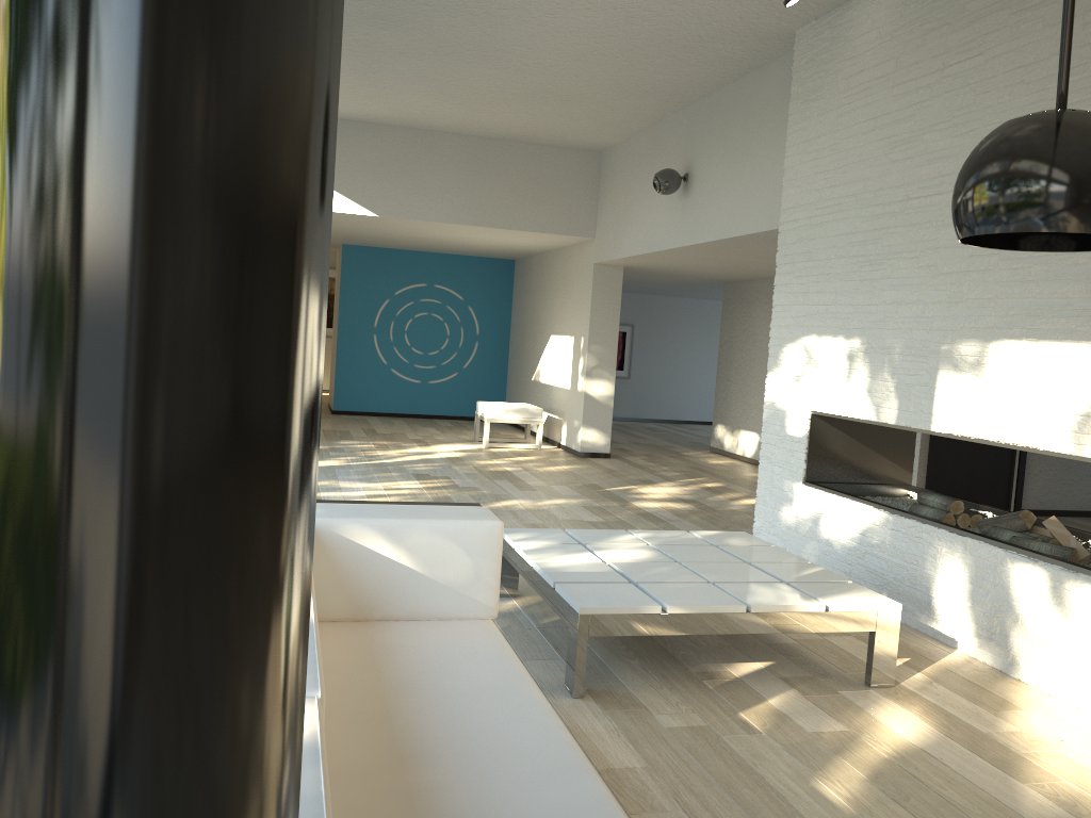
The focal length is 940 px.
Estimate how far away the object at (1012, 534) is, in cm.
399.4
